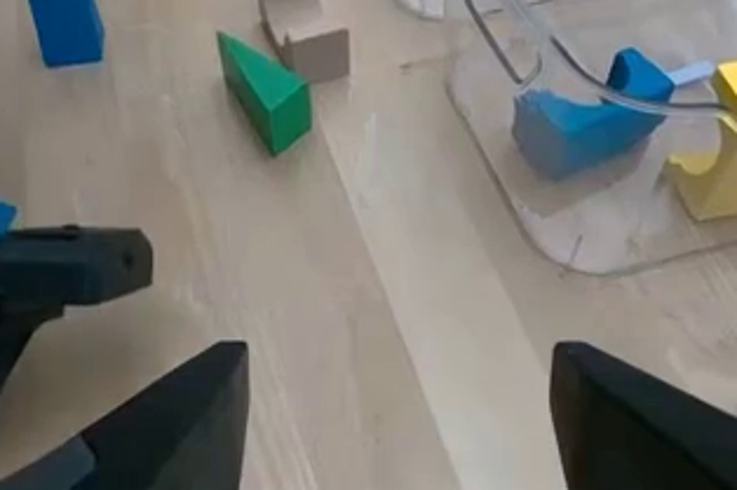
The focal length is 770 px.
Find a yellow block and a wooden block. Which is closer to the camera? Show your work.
Yellow block: at (728, 179), depth ~ 30.6 cm
Wooden block: at (268, 90), depth ~ 34.2 cm
Depths: 30.6 < 34.2
Closer: yellow block
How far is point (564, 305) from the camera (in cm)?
30.3
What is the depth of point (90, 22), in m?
0.388
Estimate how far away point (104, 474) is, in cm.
6.7
